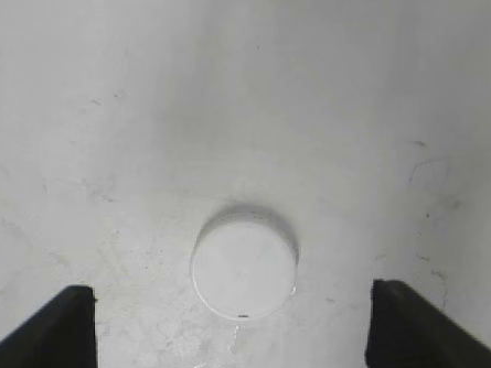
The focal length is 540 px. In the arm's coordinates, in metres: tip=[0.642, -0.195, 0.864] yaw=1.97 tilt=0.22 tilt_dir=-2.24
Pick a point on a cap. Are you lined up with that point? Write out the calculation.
Cap: pixel (244, 269)
Where the gripper would land: (252, 228)
Gap right in the image ~ -0.003 m
Gap up in the image ~ -0.016 m
Image right, in the arm's axes = (cos(yaw), sin(yaw)) = (cos(1.97), sin(1.97)) = (-0.389, 0.921)
Image up, in the arm's axes = (-sin(yaw), cos(yaw)) = (-0.921, -0.389)
Move = gap right * image right + gap up * image up = -0.003 * (-0.389, 0.921) + (-0.016) * (-0.921, -0.389) = (0.016, 0.003) m
Target = tip + move = (0.642, -0.195) + (0.016, 0.003) = (0.658, -0.192) m
Distance to move = sqrt(0.016**2 + 0.003**2) = 0.016 m
Lined up (within 0.02 m)? 0.016 < 0.02, so yes
